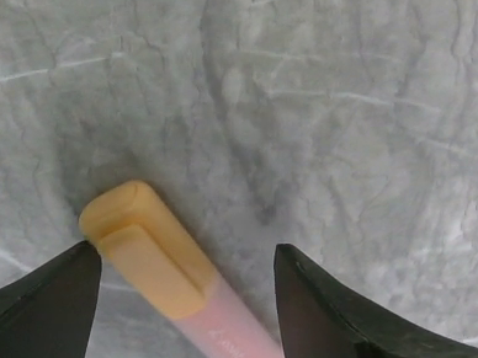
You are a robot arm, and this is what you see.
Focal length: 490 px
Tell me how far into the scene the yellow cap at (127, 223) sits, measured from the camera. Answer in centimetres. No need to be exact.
Depth: 13 centimetres.
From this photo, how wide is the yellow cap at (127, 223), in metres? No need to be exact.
0.02 metres
